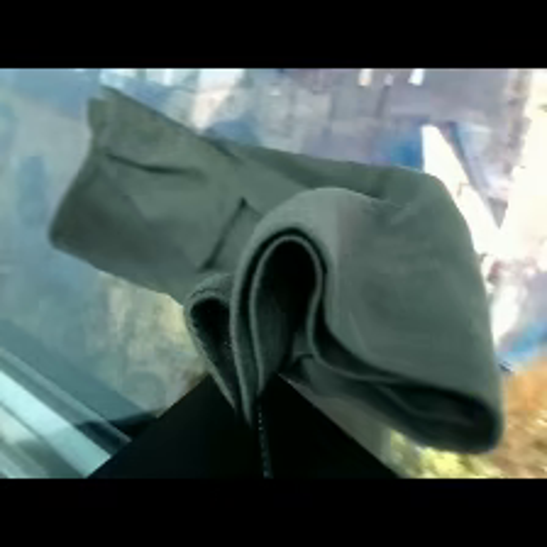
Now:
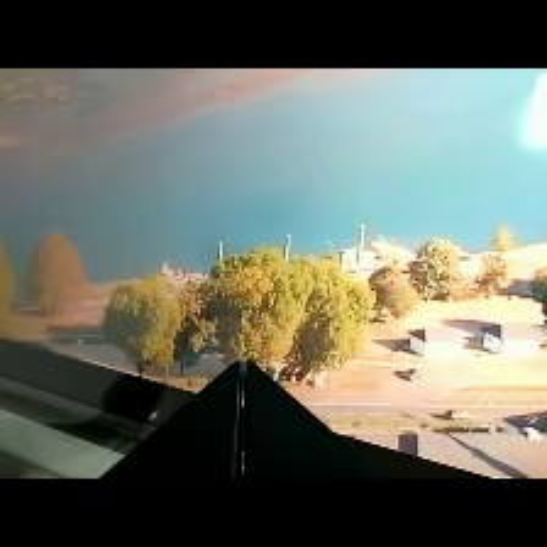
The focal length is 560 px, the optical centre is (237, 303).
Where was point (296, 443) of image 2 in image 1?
on the gripper
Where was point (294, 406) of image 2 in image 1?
on the gripper
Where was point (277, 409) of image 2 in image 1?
on the gripper
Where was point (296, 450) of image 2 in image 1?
on the gripper
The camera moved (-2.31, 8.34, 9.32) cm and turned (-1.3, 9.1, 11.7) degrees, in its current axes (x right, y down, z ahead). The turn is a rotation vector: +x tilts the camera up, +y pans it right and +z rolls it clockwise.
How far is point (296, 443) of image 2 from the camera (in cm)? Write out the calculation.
Same point in image 1: it moves with the camera, so can't triangulate
Depth by eye ~ 13.7 cm
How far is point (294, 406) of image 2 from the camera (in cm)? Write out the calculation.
Same point in image 1: it moves with the camera, so can't triangulate
Depth by eye ~ 16.1 cm
